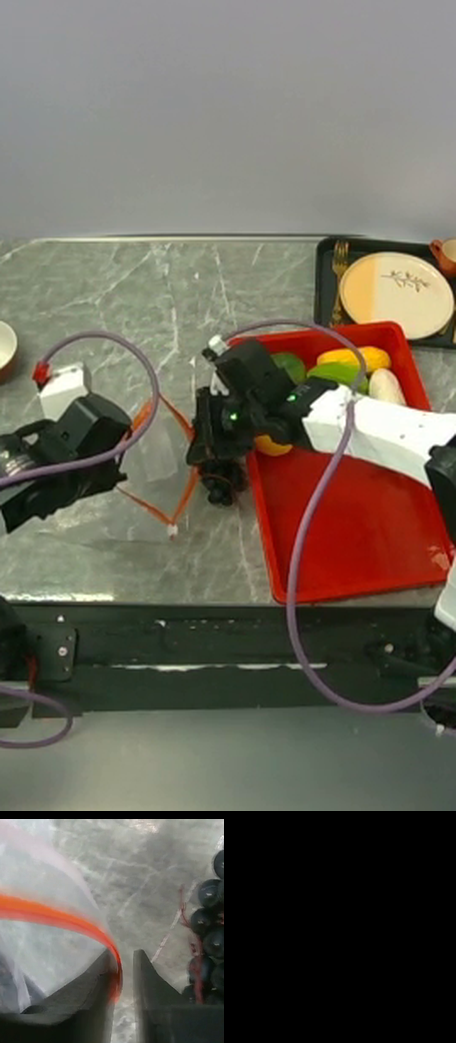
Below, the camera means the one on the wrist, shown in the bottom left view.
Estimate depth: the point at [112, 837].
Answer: Approx. 8.6 inches.
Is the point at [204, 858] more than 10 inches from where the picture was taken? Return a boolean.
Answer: False
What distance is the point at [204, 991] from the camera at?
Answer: Approx. 6.7 inches.
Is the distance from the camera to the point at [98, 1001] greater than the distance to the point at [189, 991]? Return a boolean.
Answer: False
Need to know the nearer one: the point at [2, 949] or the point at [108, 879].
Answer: The point at [108, 879].
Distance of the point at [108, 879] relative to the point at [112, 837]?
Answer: Approx. 1.3 inches.
